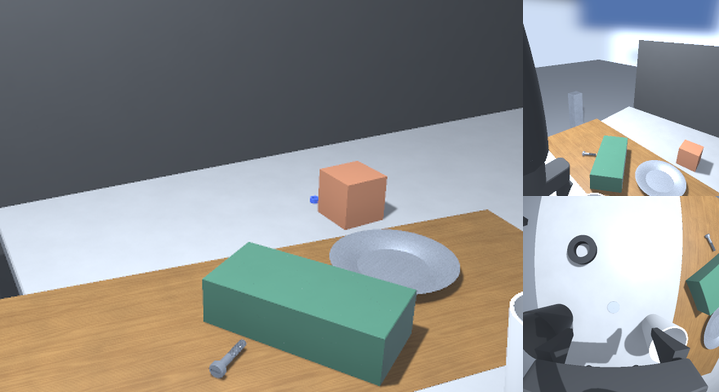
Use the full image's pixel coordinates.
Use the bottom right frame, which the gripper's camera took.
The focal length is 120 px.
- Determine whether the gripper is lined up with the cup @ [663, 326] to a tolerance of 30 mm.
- no
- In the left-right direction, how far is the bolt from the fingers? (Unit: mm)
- right by 258 mm
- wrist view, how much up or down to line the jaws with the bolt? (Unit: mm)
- up by 155 mm
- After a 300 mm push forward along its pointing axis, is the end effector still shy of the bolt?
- no
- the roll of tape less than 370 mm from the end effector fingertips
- yes
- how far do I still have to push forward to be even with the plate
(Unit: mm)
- around 105 mm
